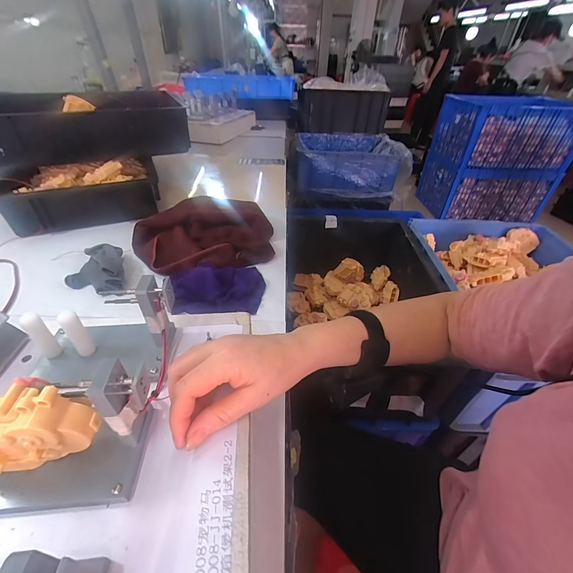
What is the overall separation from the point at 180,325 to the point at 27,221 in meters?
0.498

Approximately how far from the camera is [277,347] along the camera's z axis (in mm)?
259

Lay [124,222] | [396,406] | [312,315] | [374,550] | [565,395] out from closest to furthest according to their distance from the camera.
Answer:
[565,395], [374,550], [396,406], [124,222], [312,315]

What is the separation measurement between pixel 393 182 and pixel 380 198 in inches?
3.92

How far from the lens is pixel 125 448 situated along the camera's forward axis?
222 mm

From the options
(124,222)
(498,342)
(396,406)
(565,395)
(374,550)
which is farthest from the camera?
(124,222)

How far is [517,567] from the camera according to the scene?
186 millimetres

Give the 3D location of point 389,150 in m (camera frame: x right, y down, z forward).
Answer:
(0.548, -0.726, 1.558)

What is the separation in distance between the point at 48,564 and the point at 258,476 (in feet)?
0.614

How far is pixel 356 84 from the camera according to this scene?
199.1cm

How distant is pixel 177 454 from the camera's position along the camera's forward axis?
0.230 metres

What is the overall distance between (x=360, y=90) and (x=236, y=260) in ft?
6.559

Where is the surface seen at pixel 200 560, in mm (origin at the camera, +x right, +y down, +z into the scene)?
(-54, 171, 182)

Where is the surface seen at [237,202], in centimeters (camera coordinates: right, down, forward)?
(-10.7, -18.2, 63.3)

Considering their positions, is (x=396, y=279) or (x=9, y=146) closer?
(x=9, y=146)

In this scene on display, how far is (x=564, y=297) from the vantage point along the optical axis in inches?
8.93

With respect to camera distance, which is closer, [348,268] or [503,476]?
[503,476]

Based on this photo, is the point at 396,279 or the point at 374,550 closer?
the point at 374,550

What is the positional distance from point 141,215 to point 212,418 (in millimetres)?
594

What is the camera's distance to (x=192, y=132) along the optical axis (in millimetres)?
1219

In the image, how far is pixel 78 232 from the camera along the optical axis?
61.9 centimetres

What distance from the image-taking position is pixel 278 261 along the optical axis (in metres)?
0.572

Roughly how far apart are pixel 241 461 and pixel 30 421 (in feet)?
0.460
